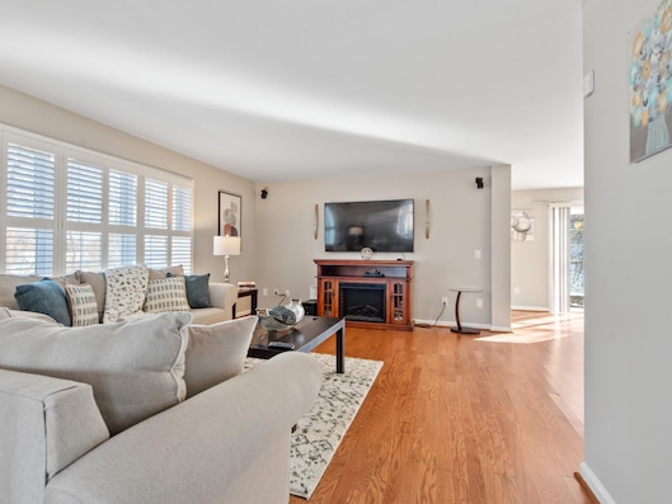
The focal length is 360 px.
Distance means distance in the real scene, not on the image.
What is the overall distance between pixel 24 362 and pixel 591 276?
213cm

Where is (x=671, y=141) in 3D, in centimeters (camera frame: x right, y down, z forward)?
(100, -33, 116)

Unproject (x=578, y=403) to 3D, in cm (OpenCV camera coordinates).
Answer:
(172, 108, 267)

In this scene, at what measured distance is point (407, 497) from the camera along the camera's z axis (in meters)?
1.57

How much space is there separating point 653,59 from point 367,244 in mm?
4528

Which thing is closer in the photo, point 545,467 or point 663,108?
point 663,108

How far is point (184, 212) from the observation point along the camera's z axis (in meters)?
4.54

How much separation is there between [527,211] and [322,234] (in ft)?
13.2

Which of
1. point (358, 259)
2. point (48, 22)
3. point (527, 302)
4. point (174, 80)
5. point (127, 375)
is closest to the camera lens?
point (127, 375)

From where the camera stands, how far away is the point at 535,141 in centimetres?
417

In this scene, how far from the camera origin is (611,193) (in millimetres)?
1549

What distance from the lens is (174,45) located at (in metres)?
2.15

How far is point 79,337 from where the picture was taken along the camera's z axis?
0.82 m

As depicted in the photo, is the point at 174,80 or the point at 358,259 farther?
the point at 358,259

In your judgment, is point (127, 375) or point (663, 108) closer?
point (127, 375)

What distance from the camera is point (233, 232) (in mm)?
5541

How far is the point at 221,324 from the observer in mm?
1096

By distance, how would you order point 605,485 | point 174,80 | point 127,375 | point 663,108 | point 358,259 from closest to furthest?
point 127,375 → point 663,108 → point 605,485 → point 174,80 → point 358,259

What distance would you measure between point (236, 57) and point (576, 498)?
298 cm

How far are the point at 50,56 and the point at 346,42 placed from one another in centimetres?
194

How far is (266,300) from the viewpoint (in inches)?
246

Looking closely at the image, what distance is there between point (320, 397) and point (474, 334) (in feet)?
10.2

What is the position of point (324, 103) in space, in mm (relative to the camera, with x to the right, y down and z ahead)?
(-110, -1262, 3058)
